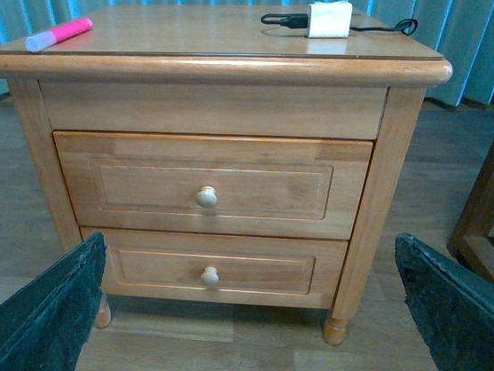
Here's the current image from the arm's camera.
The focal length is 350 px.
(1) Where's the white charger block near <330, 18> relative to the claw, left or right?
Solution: That's right.
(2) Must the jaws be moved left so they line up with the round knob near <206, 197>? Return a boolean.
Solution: true
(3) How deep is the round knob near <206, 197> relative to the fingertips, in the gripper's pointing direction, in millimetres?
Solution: About 272 millimetres.
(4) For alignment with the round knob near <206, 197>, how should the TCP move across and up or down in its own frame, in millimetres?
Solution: Shift 20 millimetres left and 180 millimetres down.
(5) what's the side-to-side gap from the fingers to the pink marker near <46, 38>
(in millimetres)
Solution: Close to 197 millimetres left.
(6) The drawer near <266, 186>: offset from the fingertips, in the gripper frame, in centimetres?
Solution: It's 5.3 centimetres right, 17.2 centimetres down and 28.3 centimetres forward in the gripper's frame.
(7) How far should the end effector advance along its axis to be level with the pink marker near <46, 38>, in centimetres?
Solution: 33.1 centimetres ahead.
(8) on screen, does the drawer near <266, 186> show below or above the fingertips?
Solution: The drawer near <266, 186> appears above the fingertips in the frame.
